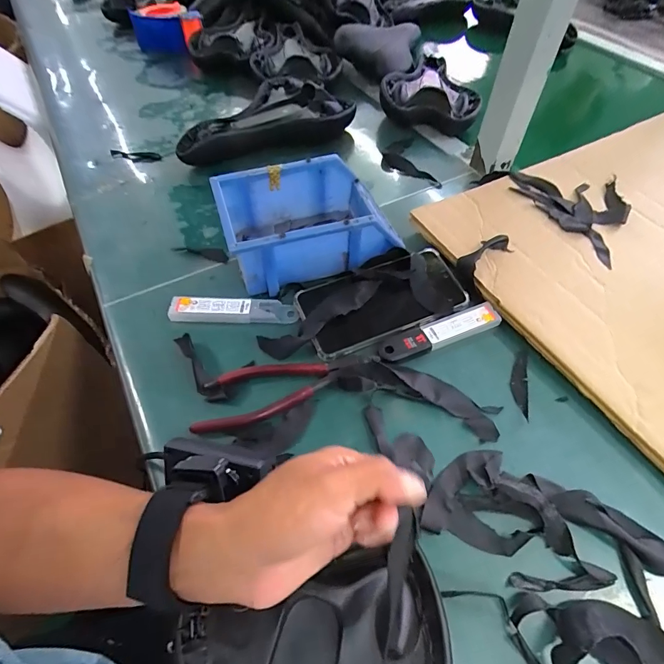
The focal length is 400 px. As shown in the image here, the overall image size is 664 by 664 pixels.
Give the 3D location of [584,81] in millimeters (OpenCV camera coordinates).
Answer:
(914, -908, 1457)

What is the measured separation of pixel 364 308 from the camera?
419 mm

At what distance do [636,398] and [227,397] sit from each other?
1.166 ft

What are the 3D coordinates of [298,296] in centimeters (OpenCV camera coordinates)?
(-3.3, -3.6, 40.5)

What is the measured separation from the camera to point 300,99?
63.5cm

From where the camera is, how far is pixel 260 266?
0.394 m

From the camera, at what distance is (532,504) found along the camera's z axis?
300 millimetres

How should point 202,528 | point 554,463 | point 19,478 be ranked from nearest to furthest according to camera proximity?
point 202,528
point 19,478
point 554,463

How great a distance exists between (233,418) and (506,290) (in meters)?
0.295

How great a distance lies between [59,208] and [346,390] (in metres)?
0.707

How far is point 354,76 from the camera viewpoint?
28.22 inches

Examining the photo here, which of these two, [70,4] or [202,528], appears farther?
[70,4]

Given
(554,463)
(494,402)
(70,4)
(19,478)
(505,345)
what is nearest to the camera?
(19,478)

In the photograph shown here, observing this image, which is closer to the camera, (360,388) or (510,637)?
(510,637)

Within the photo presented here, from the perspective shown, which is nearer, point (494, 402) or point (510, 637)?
point (510, 637)

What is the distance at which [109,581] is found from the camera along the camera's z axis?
0.218 meters

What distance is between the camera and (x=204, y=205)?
0.519 meters

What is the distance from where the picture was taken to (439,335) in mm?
390

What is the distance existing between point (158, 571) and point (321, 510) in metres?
0.089

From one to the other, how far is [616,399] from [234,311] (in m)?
0.358

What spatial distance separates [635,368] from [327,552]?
12.60 inches

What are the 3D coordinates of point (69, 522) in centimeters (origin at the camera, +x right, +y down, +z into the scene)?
(-14.7, 10.6, 22.6)

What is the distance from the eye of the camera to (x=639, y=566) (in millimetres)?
286
